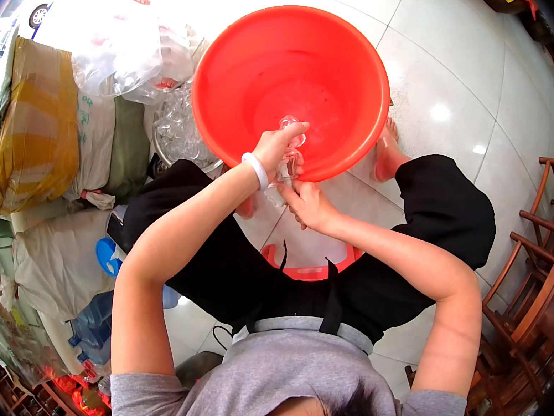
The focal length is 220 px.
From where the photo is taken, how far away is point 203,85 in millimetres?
363

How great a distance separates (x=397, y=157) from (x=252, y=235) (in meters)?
0.53

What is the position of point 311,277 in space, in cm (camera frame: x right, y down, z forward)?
(8.7, 17.2, 52.2)

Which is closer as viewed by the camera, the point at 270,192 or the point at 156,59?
the point at 270,192

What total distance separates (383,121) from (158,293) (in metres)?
0.43

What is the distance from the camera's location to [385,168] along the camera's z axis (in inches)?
21.66

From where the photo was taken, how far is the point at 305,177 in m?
0.36

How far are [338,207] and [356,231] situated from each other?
43.8 cm

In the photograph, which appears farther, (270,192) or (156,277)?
(270,192)

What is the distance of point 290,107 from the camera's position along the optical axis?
0.61 meters

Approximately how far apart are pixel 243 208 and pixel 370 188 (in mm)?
409

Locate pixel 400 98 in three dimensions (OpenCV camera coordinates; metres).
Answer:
(0.406, -0.354, 0.566)

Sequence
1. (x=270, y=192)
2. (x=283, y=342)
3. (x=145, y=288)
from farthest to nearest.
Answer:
(x=270, y=192) > (x=283, y=342) > (x=145, y=288)

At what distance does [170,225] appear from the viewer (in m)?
0.25

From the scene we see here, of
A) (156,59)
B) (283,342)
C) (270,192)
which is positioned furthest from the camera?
(156,59)

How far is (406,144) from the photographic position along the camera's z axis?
1.994 feet

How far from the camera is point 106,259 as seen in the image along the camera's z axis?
0.44 m

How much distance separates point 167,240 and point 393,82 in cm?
75.8

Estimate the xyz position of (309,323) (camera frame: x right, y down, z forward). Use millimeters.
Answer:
(55, 187, 318)

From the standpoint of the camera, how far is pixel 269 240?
760 mm

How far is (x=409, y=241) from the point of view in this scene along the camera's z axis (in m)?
0.25

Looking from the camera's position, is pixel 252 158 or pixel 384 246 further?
pixel 252 158

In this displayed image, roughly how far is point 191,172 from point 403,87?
71.1cm
